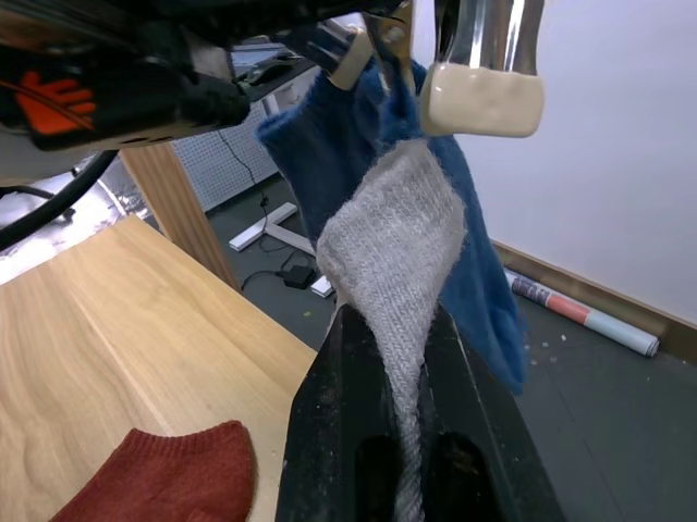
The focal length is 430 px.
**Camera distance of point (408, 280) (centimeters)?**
Somewhere near 7.4 centimeters.

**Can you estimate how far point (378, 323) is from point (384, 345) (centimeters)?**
Estimated: 0.4 centimeters.

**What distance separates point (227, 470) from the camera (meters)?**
Roughly 0.235 meters from the viewpoint.

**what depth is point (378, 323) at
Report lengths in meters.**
I'd say 0.070 meters.

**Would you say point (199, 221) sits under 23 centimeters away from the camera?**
no

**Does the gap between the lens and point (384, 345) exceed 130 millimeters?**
no

